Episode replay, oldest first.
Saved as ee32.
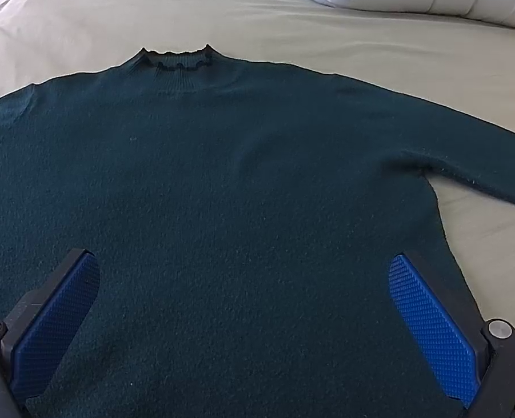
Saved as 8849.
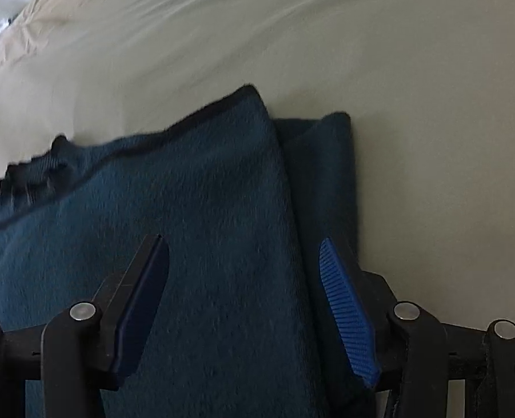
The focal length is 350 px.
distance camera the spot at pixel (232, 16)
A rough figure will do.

Maybe 249 mm.

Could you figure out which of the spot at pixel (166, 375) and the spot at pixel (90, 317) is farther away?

The spot at pixel (166, 375) is the more distant one.

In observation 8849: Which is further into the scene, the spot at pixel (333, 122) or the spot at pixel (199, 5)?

The spot at pixel (199, 5) is further.

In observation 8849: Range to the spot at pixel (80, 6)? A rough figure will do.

About 476 mm.

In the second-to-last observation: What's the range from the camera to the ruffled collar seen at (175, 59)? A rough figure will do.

About 419 mm.

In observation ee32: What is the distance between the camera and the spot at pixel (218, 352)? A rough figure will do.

The spot at pixel (218, 352) sits about 213 mm away.

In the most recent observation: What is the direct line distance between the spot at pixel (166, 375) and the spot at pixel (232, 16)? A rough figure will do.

252 mm

